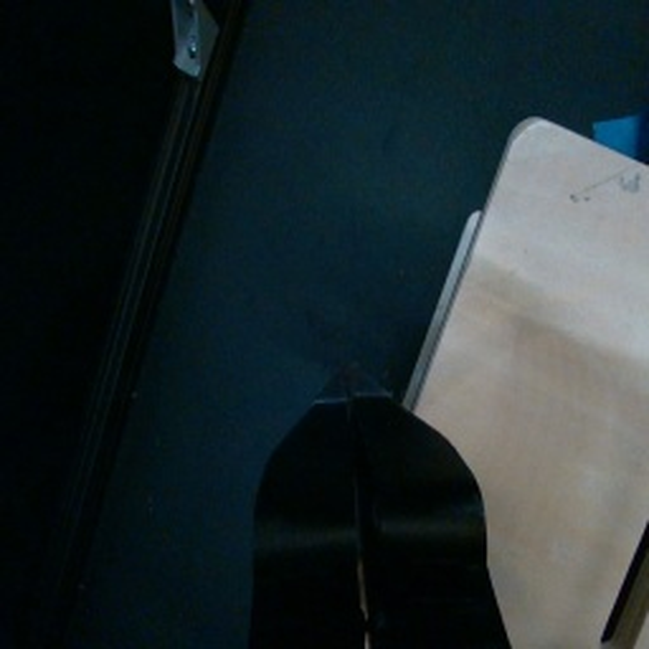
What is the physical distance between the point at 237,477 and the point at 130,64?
205mm

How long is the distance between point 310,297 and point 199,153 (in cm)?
10.7

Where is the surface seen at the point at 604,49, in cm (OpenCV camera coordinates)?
(15.8, -11.9, 22.4)

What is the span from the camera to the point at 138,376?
0.916ft

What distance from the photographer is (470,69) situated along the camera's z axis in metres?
0.24

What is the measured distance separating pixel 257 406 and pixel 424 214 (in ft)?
0.47

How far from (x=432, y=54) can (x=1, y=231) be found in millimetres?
249

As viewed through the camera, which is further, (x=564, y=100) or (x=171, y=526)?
(x=171, y=526)

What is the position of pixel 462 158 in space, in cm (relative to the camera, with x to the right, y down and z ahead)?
(8.3, -7.6, 23.9)

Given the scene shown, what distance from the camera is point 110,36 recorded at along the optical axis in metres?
0.22

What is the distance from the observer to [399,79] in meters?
0.24

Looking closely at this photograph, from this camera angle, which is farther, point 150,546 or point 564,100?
point 150,546

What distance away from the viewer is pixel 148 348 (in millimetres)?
277

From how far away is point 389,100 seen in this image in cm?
24.5

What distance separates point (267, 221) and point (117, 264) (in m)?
0.11

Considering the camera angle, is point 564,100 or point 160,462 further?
point 160,462

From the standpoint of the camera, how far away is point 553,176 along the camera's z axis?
12.3 cm

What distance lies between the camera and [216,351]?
26.9cm

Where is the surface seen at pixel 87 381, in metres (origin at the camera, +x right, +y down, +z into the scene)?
(-0.167, 0.028, 0.276)

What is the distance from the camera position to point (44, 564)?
0.940ft

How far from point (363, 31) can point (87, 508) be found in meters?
0.31
